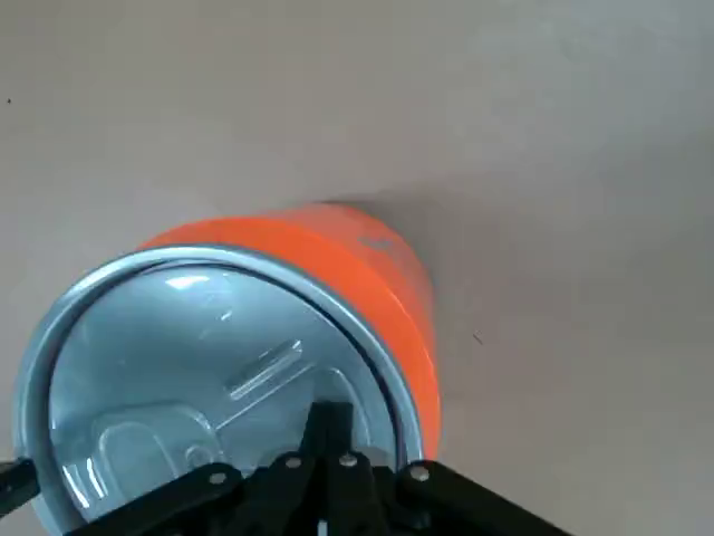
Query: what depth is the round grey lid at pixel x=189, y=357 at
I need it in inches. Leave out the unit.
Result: 6.3
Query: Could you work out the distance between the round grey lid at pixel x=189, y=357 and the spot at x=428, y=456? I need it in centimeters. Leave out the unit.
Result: 9.8
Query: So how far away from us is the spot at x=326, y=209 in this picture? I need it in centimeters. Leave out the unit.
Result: 30.2
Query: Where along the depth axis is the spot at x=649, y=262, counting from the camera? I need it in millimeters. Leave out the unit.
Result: 325
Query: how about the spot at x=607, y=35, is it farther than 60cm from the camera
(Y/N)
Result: N
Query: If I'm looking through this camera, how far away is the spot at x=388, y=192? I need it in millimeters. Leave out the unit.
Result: 342
